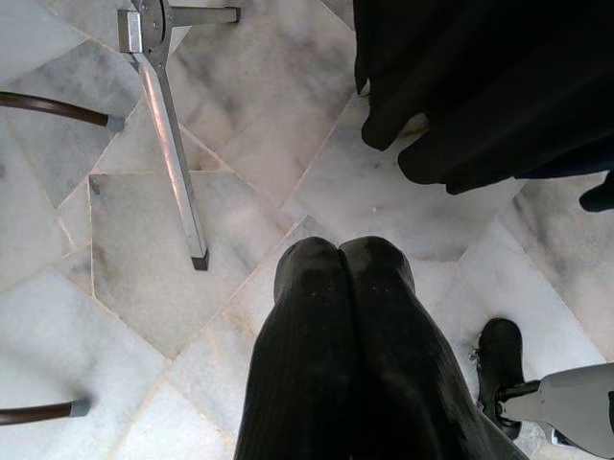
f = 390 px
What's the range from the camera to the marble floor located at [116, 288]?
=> Estimated at 65.3 cm.
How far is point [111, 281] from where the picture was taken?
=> I'd estimate 65.4 cm.
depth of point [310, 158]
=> It's about 68.7 cm away.
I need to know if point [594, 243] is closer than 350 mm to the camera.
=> no
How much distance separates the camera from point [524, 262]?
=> 68.6 cm.
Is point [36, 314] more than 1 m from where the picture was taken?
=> no
